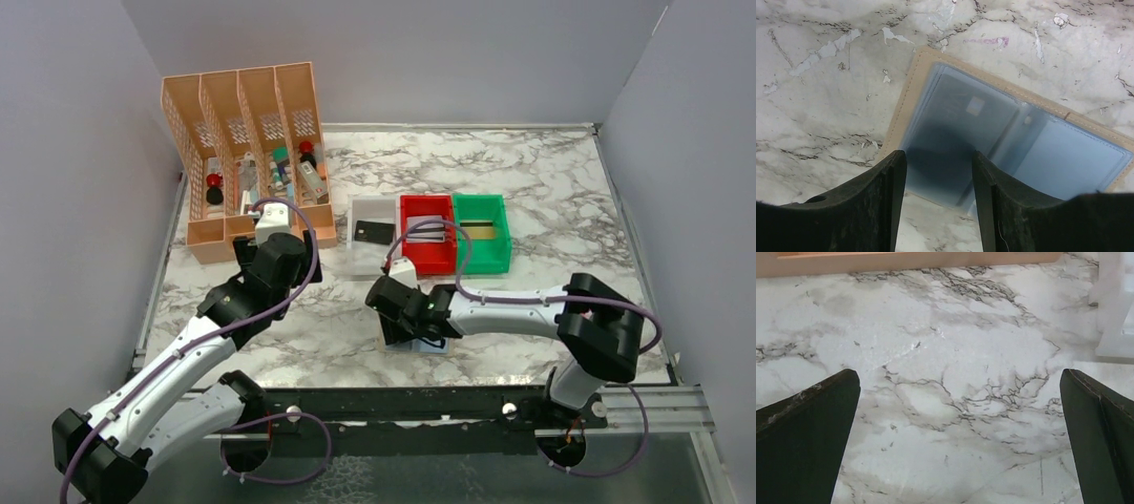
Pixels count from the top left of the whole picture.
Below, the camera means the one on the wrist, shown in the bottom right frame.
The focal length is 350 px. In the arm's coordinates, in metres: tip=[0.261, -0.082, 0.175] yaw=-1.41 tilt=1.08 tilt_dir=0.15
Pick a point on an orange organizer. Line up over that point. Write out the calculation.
Orange organizer: at (875, 257)
Spot straight below the gripper: (962, 392)
Offset right in the image: about -0.074 m
Offset up in the image: about 0.110 m
Image right, in the arm's axes = (cos(yaw), sin(yaw)) = (cos(-1.41), sin(-1.41)) = (0.160, -0.987)
Image up, in the arm's axes = (-sin(yaw), cos(yaw)) = (0.987, 0.160)
Move = offset right * image right + offset up * image up = -0.074 * (0.160, -0.987) + 0.110 * (0.987, 0.160) = (0.097, 0.091) m
Goal = tip + move = (0.261, -0.082) + (0.097, 0.091) = (0.358, 0.009) m
Distance to move = sqrt(0.097^2 + 0.091^2) = 0.133 m
Lined up before moving (within 0.02 m)? 0.133 >= 0.02, so no
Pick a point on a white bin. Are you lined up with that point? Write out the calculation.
White bin: at (1116, 257)
Spot straight below the gripper: (962, 392)
Offset right in the image: about 0.117 m
Offset up in the image: about 0.099 m
Image right, in the arm's axes = (cos(yaw), sin(yaw)) = (cos(-1.41), sin(-1.41)) = (0.160, -0.987)
Image up, in the arm's axes = (-sin(yaw), cos(yaw)) = (0.987, 0.160)
Move = offset right * image right + offset up * image up = 0.117 * (0.160, -0.987) + 0.099 * (0.987, 0.160) = (0.116, -0.100) m
Goal = tip + move = (0.261, -0.082) + (0.116, -0.100) = (0.377, -0.182) m
Distance to move = sqrt(0.116^2 + (-0.100)^2) = 0.153 m
Lined up (within 0.02 m)? 0.153 >= 0.02, so no
